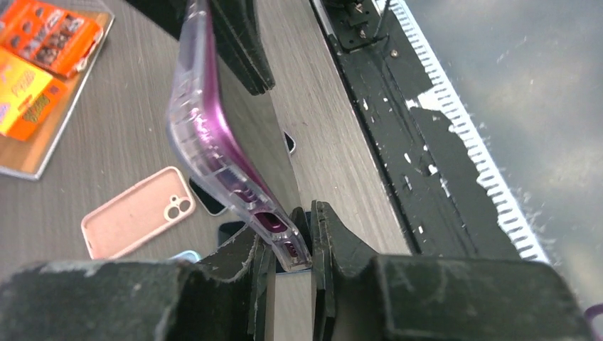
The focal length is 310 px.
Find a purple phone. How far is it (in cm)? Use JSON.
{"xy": [206, 145], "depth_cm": 7.2}
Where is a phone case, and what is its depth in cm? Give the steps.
Pixel: (156, 204)
Edge pixels: (87, 246), (186, 185)
Apparent span = sqrt((186 - 87)^2 + (246 - 185)^2) = 116 px
Physical span ≈ 15.3 cm
Depth = focal length * physical span / apparent span = 310 * 15.3 / 116 = 40.9 cm
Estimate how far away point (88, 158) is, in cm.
45.5
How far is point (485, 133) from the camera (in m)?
0.392
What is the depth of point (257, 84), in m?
0.176
